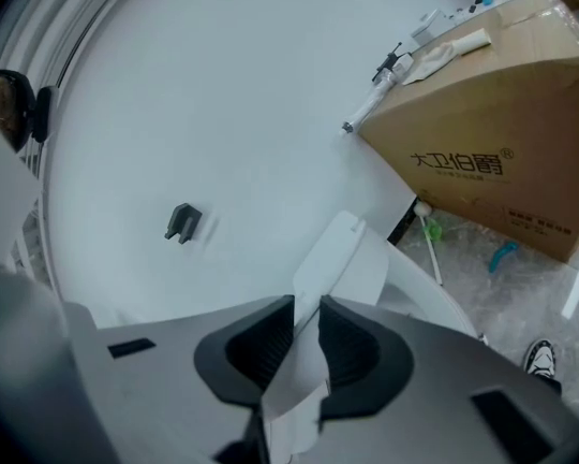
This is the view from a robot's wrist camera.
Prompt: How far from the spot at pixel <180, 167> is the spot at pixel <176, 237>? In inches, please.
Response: ~14.0 in

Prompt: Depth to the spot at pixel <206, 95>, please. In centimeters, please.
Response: About 52.8 cm.

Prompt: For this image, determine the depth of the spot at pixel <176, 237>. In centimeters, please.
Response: Roughly 76.4 cm.

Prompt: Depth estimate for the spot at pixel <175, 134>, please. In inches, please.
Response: Depth: 22.9 in.

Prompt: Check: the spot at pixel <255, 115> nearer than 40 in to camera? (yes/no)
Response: Yes.

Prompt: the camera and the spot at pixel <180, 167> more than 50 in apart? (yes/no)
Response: No.

